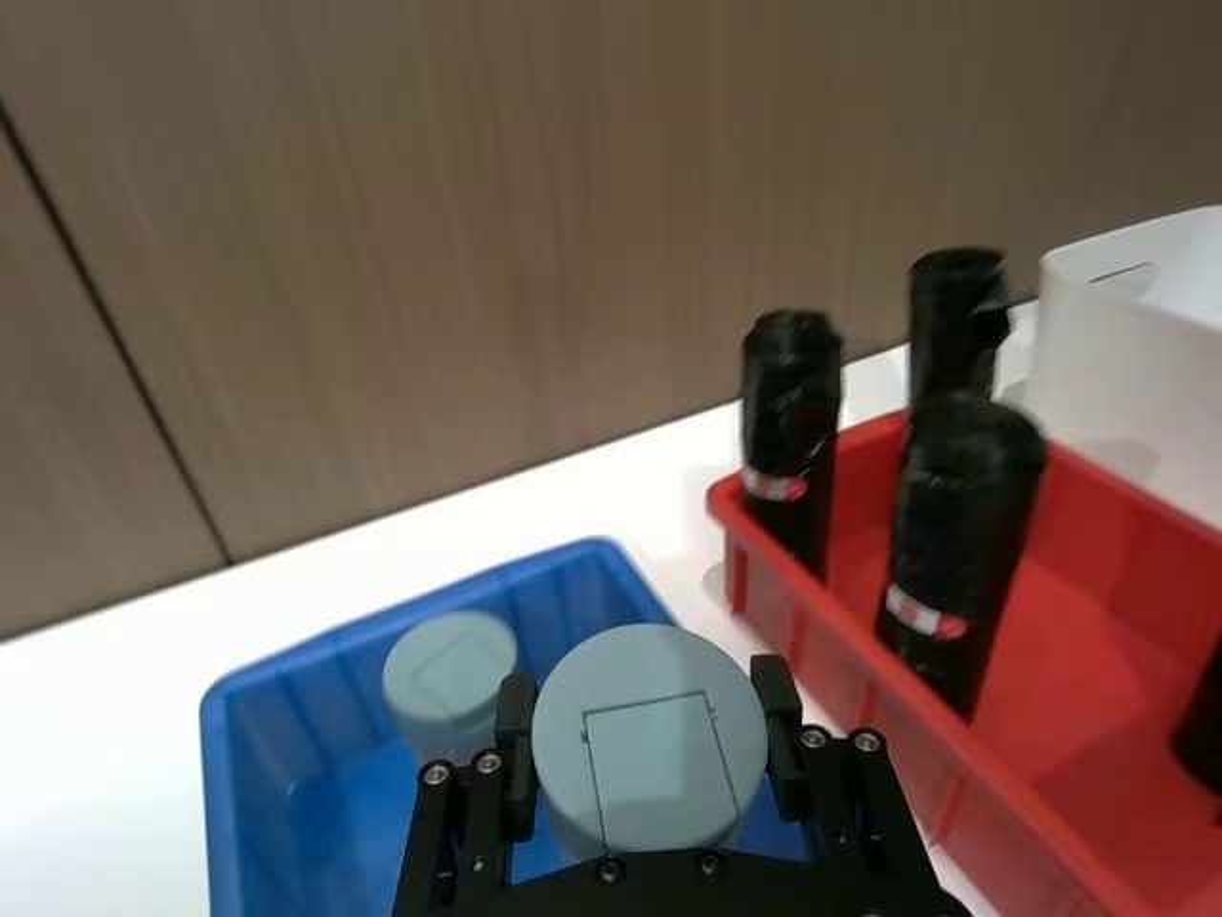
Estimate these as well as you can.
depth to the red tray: 363 millimetres.
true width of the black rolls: 38 millimetres.
